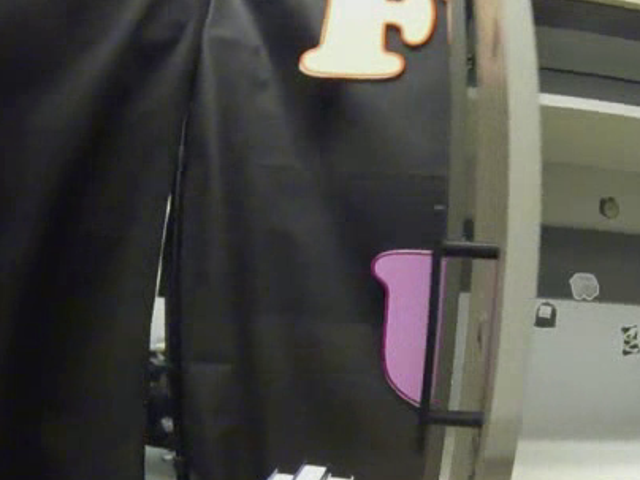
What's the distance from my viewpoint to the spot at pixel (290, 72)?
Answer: 86.5 centimeters.
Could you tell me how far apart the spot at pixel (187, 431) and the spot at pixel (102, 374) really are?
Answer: 23.0 centimeters.
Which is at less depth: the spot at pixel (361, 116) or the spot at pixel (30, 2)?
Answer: The spot at pixel (30, 2).
